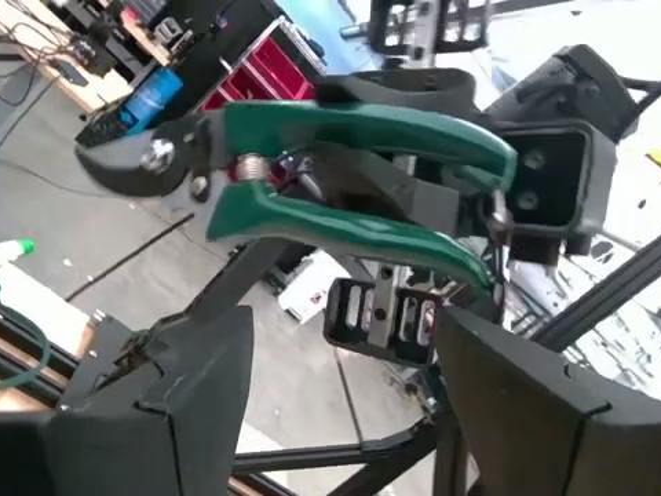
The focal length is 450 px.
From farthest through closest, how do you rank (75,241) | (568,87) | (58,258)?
(75,241), (58,258), (568,87)

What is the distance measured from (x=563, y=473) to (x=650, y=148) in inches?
106.98

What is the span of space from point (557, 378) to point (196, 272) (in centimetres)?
329.5

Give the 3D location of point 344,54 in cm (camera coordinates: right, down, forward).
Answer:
(14.1, -199.4, 460.9)

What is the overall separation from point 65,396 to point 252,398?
219.2cm

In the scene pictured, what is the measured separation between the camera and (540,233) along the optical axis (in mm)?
199

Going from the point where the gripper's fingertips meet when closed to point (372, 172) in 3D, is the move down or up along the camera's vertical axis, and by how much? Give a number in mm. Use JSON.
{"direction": "up", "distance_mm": 45}

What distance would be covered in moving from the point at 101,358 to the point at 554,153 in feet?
1.983

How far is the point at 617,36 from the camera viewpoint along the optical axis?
2918 mm

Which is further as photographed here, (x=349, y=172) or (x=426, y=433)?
(x=426, y=433)

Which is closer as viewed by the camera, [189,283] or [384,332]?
[384,332]

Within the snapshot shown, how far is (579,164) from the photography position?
193mm

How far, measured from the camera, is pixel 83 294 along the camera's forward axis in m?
2.080

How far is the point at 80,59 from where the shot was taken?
172.9 centimetres

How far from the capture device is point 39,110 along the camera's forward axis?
2.928 metres

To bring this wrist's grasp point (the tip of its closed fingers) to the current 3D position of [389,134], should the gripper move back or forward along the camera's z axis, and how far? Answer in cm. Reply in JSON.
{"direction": "forward", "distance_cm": 2.7}

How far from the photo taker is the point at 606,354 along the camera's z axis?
11.305ft

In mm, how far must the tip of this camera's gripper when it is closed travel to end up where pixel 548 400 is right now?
52

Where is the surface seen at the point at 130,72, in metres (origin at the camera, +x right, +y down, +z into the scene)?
(-1.597, -1.397, 3.458)

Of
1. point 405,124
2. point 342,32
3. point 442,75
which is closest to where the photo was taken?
point 405,124

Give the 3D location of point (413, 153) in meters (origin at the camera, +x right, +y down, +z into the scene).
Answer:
(0.025, -0.029, 0.138)

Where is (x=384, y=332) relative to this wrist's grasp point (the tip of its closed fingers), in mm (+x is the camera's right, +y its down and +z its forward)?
(21, 20, 103)

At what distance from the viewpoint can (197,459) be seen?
0.067 metres

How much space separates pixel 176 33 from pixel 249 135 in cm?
428.3

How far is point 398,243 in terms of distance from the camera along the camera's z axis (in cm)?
13.0

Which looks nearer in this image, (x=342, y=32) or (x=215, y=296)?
(x=215, y=296)

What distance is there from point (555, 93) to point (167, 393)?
26.3cm
